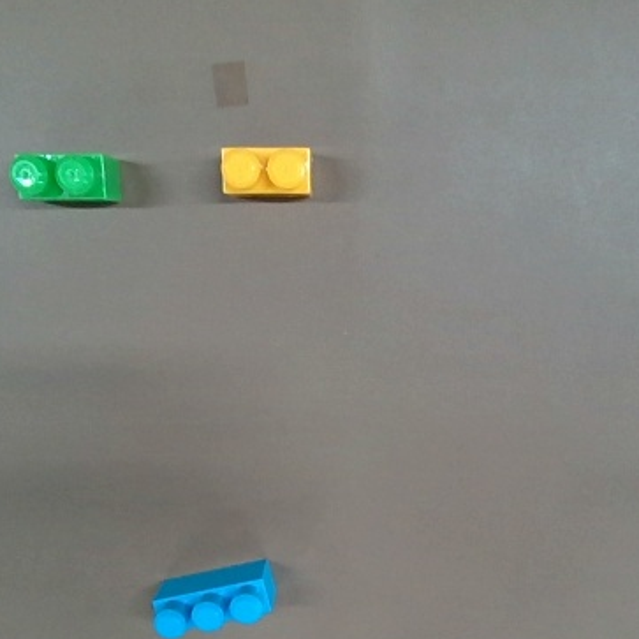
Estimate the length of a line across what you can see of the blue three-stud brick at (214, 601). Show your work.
True size ≈ 5.0 cm
Edge pixels: (208, 571), (220, 626)
Size in pixels = √((220 − 208)² + (626 − 571)²) = 56 px
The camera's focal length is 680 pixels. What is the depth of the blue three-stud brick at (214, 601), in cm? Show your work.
Distance = focal length × true size / size in pixels = 680 × 5.0 / 56 = 60.7 cm
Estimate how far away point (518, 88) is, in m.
0.496
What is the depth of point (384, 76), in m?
0.495
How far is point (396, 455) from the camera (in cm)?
57.2
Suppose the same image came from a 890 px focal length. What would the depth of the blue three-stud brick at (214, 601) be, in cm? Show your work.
Distance = focal length × true size / size in pixels = 890 × 5.0 / 56 = 79.5 cm
